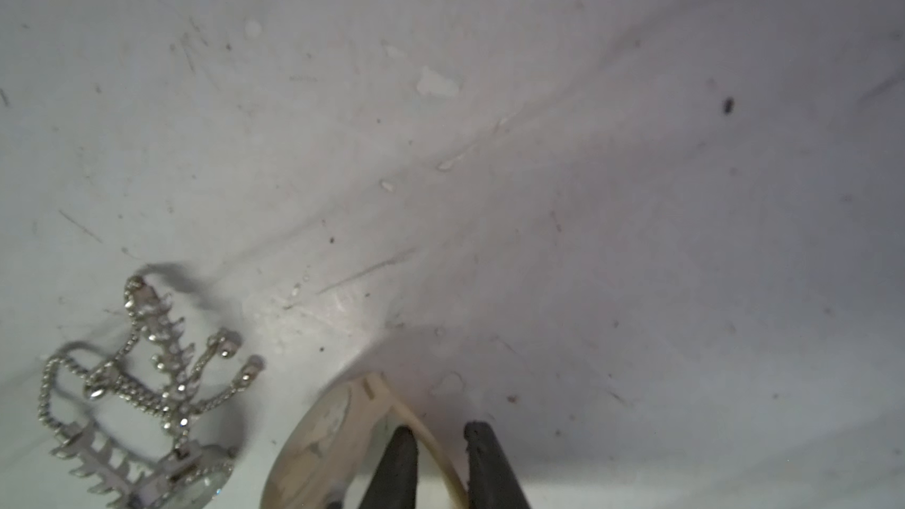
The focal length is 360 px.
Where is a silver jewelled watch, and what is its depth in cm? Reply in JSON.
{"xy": [161, 498], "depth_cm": 9.1}
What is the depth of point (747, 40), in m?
0.077
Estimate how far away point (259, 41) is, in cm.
8.3
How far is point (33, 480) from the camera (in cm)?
11.5
